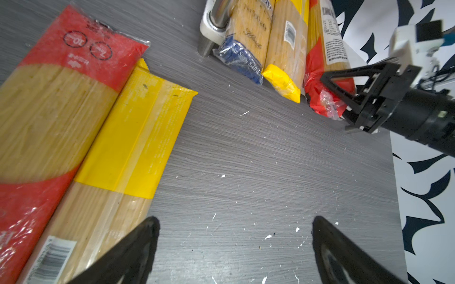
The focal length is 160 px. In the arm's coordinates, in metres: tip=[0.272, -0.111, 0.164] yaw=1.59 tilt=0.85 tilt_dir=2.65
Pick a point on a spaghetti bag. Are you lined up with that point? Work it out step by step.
Spaghetti bag: at (59, 93)
Spot straight below the gripper: (178, 200)
Offset right in the picture ≈ -0.131 m
Offset up in the picture ≈ 0.107 m
Picture right, in the arm's axes = (cos(yaw), sin(yaw)) = (cos(1.59), sin(1.59)) = (-0.019, 1.000)
Picture up, in the arm's axes = (-sin(yaw), cos(yaw)) = (-1.000, -0.019)
Move = offset right * picture right + offset up * picture up = -0.131 * (-0.019, 1.000) + 0.107 * (-1.000, -0.019) = (-0.105, -0.133) m
Goal = tip + move = (0.272, -0.111) + (-0.105, -0.133) = (0.167, -0.244) m
Distance to move = sqrt((-0.105)^2 + (-0.133)^2) = 0.169 m
Lined up (within 0.02 m)? 0.169 >= 0.02, so no
